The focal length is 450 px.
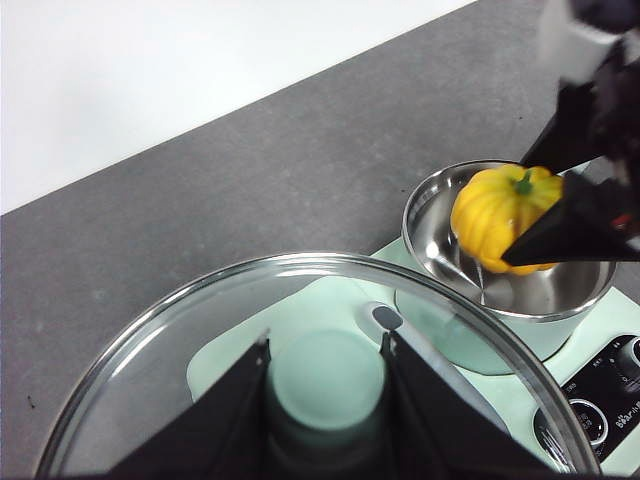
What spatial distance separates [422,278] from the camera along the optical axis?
0.180m

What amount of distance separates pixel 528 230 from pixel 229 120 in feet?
1.685

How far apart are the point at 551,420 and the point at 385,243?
387 mm

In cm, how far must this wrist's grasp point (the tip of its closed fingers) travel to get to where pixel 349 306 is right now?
6.8

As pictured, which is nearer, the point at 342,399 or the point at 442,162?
the point at 342,399

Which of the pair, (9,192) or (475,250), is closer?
(475,250)

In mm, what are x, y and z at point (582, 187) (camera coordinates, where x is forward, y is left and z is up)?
(256, -143, 30)

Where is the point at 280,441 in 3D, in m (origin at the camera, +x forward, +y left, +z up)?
(0.097, 0.010, -0.043)

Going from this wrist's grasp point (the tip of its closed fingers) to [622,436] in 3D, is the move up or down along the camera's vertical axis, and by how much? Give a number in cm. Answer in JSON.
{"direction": "down", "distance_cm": 11.2}

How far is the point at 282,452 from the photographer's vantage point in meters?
0.096

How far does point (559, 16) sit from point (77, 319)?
0.497 metres

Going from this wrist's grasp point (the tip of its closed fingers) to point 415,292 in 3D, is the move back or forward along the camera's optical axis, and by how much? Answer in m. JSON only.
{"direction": "forward", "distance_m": 0.057}

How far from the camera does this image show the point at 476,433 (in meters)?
0.075

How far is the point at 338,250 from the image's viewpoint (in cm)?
53.6

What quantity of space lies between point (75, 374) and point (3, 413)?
0.068 metres

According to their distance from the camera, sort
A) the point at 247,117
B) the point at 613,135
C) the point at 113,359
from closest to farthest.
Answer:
the point at 113,359 → the point at 613,135 → the point at 247,117

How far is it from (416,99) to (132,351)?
627mm

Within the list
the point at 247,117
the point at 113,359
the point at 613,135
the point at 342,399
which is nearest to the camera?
the point at 342,399

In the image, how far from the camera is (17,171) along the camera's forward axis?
22.05 inches

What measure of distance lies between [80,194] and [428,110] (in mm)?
498

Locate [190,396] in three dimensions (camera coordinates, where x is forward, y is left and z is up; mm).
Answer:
(161, 48, -55)

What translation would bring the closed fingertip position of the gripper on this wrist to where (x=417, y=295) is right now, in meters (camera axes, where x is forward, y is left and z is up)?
(0.056, -0.035, 0.008)

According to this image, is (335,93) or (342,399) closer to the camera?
(342,399)

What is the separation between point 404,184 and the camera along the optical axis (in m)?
0.585

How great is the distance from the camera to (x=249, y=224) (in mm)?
554

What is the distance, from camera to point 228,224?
1.822 ft

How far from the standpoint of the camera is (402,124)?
65.9cm
